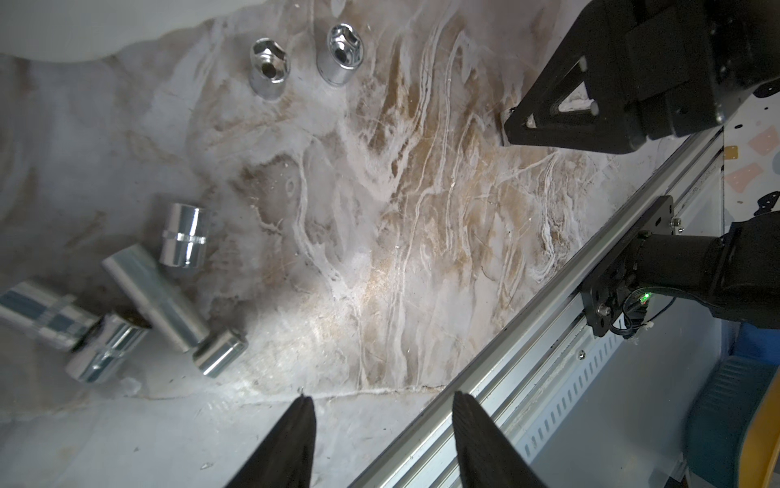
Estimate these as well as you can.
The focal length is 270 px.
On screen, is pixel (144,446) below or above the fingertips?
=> below
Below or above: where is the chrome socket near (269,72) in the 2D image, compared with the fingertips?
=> above
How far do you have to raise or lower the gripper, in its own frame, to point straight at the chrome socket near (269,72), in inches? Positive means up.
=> 4.0
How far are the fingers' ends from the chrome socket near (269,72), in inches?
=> 5.7
